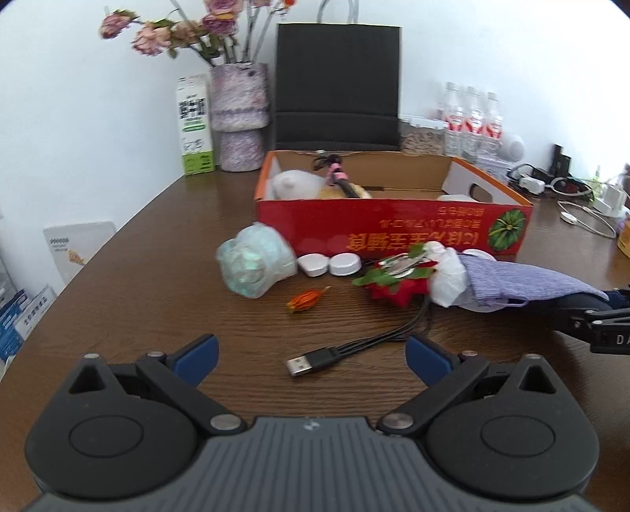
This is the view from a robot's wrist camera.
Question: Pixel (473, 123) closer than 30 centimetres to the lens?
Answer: no

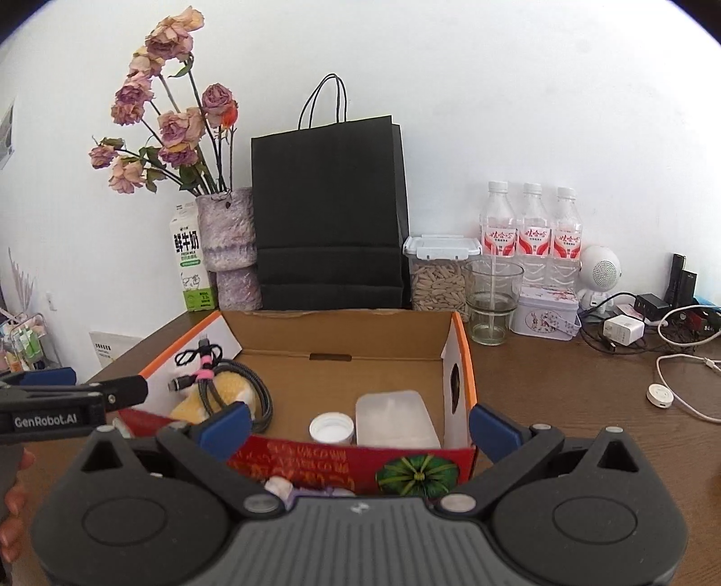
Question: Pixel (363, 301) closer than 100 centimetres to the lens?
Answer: yes

